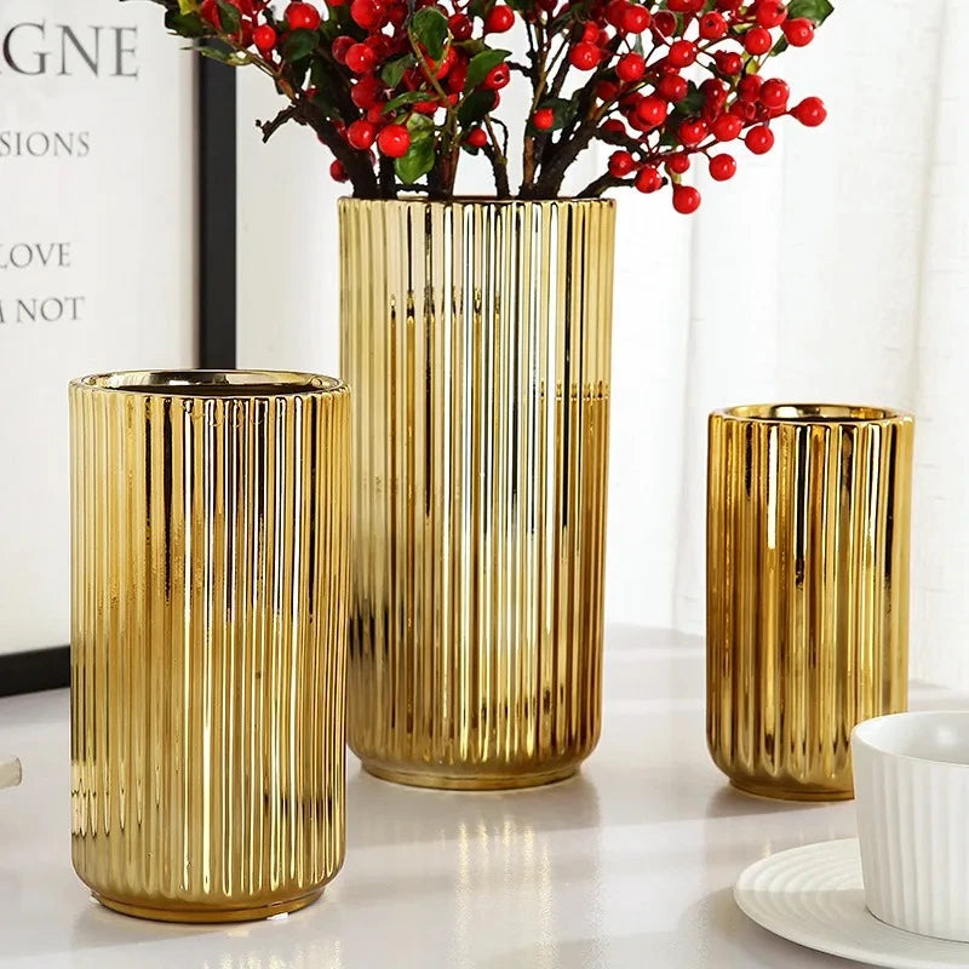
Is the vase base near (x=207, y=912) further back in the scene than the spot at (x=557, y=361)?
No.
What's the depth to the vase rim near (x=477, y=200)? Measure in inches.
Approximately 44.3in.
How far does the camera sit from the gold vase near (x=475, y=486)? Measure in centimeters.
Approximately 113.6cm.
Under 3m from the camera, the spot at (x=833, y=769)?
Yes.
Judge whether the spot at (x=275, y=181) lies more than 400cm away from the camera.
No.
